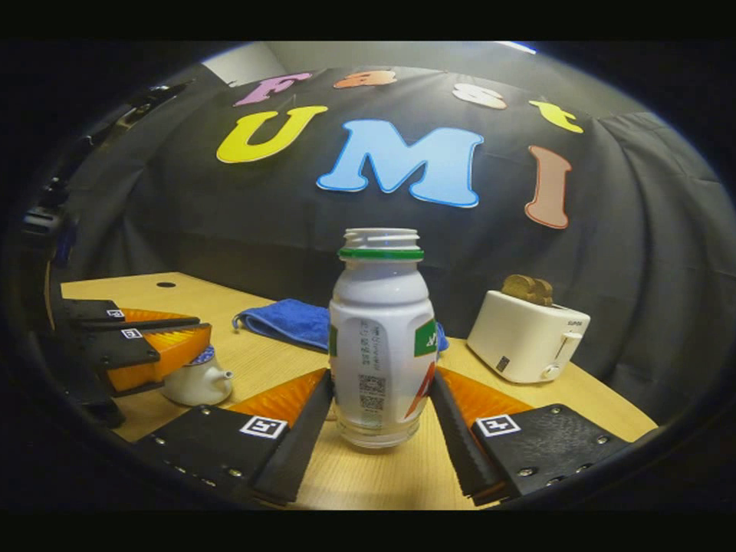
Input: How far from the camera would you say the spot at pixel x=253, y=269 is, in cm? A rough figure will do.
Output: I'd say 59 cm.
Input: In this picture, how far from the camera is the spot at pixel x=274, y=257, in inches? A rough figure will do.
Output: Close to 23 in.
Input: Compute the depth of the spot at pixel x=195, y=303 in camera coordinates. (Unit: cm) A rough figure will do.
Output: Its depth is about 43 cm.
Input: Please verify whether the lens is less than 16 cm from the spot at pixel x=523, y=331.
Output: no
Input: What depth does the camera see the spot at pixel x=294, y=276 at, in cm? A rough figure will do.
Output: 57 cm.
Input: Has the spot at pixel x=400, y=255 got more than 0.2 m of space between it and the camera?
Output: no
